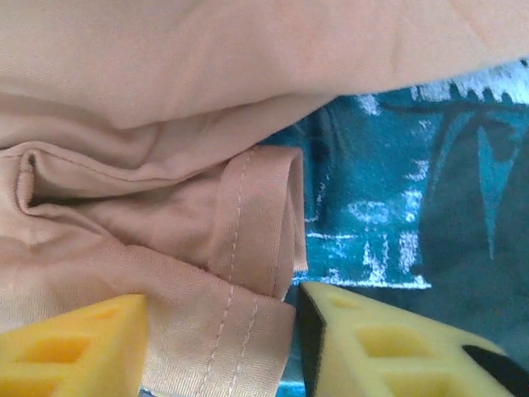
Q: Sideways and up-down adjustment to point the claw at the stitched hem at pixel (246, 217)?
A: right: 6 millimeters / up: 18 millimeters
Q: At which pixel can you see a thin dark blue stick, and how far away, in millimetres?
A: not in frame
